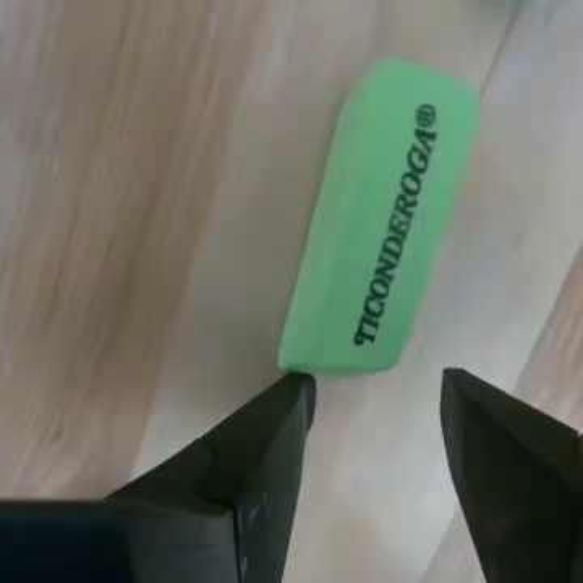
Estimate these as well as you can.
quick one: wrist camera frame, up or down for the fingers to point at the green Ticonderoga eraser
Answer: up
